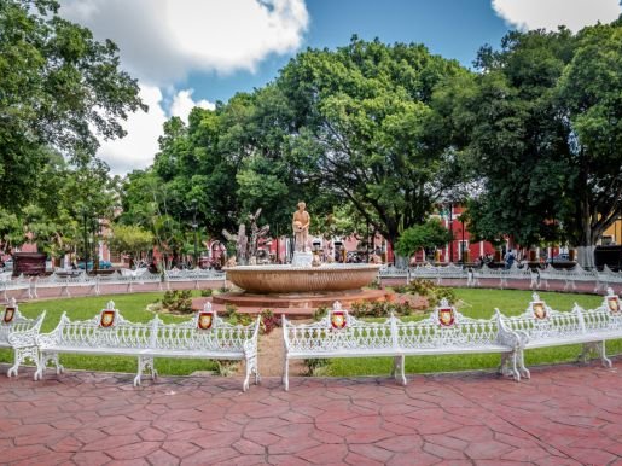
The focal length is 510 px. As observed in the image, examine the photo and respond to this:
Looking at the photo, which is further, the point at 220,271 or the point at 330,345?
the point at 220,271

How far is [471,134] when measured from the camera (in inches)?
836

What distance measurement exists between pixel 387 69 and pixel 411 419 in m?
25.2

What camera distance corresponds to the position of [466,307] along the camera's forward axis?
14.4 metres

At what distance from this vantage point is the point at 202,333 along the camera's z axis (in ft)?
22.8

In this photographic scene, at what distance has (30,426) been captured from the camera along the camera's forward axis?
511cm

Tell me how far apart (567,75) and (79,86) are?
16.5m

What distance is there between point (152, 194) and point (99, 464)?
3020 cm

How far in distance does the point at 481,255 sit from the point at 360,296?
40.1m

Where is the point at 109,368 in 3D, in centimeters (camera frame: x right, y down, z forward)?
(-308, 207, 777)

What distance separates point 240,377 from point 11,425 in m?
2.82

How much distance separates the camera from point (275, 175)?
27.8 metres

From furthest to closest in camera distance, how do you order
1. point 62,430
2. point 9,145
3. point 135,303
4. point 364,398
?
1. point 135,303
2. point 9,145
3. point 364,398
4. point 62,430

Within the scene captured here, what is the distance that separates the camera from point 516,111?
1997cm

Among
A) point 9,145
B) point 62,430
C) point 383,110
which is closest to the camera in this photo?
point 62,430

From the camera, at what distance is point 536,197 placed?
19.8 metres

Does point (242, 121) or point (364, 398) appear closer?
point (364, 398)

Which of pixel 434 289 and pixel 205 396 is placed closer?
pixel 205 396

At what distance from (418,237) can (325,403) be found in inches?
839

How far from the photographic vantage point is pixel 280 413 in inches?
214

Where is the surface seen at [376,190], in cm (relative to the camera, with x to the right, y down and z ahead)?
(332, -219, 2620)

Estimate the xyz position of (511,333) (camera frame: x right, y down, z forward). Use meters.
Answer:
(2.64, 1.33, 6.80)

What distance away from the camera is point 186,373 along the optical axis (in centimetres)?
741
